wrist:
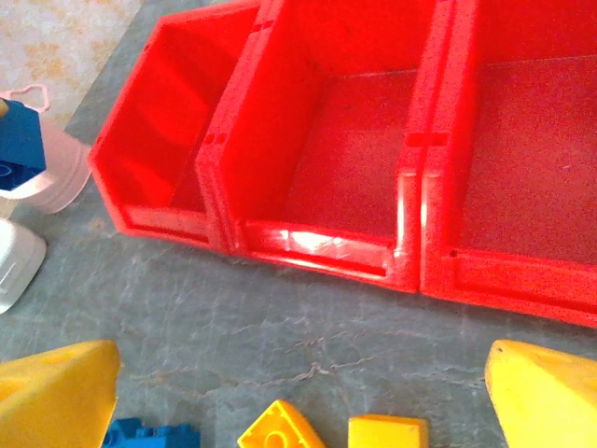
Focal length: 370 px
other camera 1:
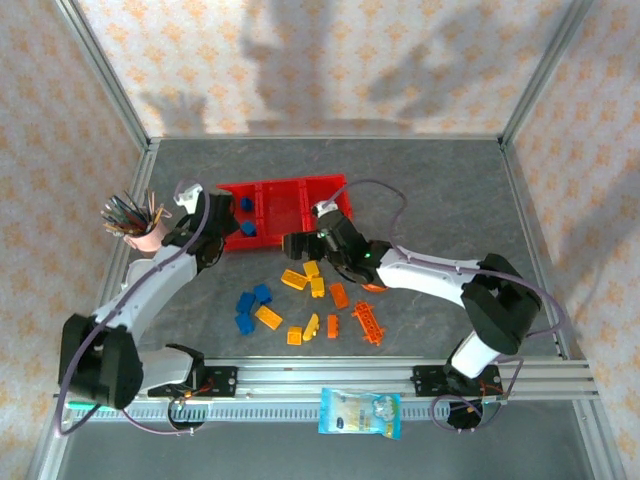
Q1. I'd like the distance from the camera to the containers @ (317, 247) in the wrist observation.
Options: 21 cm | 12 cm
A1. 21 cm

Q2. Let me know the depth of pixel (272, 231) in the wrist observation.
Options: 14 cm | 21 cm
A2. 21 cm

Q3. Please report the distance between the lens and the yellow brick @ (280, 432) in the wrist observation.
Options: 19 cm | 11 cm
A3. 19 cm

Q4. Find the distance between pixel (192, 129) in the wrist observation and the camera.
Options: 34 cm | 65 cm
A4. 34 cm

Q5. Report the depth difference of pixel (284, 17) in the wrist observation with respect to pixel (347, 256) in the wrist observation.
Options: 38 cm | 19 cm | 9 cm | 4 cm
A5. 4 cm

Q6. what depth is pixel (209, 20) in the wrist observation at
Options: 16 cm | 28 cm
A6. 28 cm

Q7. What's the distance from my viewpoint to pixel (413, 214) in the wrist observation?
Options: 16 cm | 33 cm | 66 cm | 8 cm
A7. 16 cm

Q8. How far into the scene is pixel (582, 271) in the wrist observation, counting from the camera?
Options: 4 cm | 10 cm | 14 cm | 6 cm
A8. 14 cm

